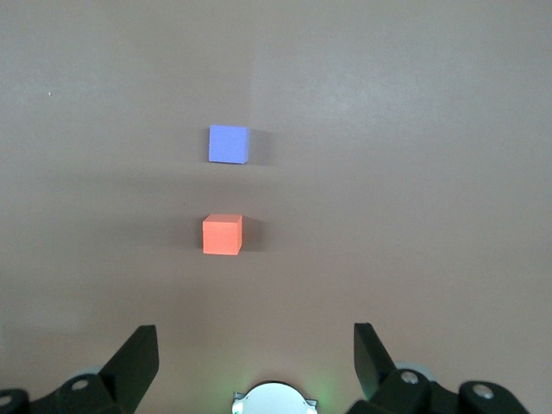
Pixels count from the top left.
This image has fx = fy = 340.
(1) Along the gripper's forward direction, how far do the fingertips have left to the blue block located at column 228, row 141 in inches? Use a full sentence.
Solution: Along the gripper's pointing direction, the blue block located at column 228, row 141 lies ahead of the fingertips by 16.3 in.
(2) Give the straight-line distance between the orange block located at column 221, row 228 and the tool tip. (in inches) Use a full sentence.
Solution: The orange block located at column 221, row 228 lies roughly 17.2 in from the fingertips.
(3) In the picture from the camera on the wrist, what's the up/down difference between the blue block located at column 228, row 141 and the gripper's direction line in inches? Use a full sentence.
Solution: Aligning the fingers with the blue block located at column 228, row 141, as seen in the wrist camera, takes a vertical move of 4.9 in up.
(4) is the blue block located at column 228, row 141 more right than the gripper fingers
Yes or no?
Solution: no
